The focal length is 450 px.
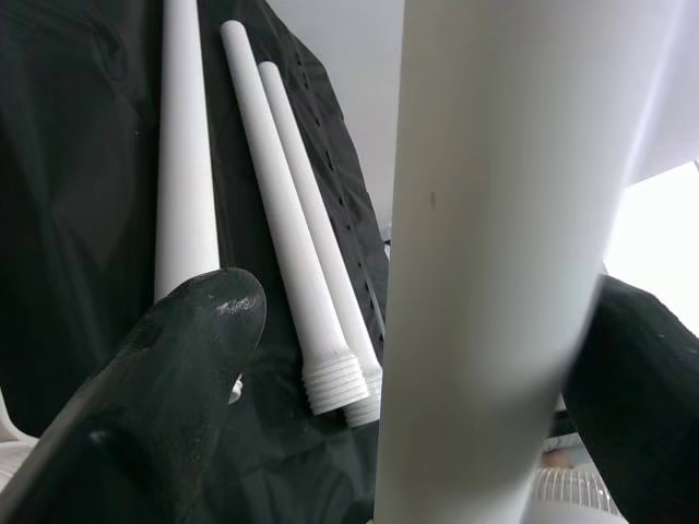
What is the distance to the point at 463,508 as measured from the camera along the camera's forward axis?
8.2 cm

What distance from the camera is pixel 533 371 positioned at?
7.2cm

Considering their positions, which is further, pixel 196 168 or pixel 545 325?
pixel 196 168

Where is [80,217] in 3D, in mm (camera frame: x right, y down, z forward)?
(-138, -21, 220)

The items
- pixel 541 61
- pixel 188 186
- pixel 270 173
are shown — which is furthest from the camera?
pixel 270 173

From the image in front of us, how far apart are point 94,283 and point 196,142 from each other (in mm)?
137

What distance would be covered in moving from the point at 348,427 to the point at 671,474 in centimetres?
33.9

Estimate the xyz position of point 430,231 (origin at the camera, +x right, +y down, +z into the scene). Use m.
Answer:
(0.012, -0.004, 0.068)

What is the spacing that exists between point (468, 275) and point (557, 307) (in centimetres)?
1.5

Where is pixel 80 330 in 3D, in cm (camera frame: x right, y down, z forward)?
(-12.4, 3.2, 19.7)

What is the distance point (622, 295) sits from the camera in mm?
70

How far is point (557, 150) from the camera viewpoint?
0.06 metres

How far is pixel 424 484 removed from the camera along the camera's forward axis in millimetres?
83

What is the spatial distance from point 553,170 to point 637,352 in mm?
30

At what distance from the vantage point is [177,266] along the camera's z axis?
252 millimetres

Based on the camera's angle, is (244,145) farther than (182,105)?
Yes

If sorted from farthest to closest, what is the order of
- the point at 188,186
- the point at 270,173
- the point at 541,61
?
the point at 270,173
the point at 188,186
the point at 541,61

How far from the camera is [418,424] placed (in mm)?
79

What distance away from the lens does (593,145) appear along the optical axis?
0.06 m

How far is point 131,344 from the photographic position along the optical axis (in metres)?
0.07

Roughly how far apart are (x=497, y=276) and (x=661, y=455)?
33mm

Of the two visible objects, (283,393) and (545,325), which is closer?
(545,325)

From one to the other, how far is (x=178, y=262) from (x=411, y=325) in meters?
0.21
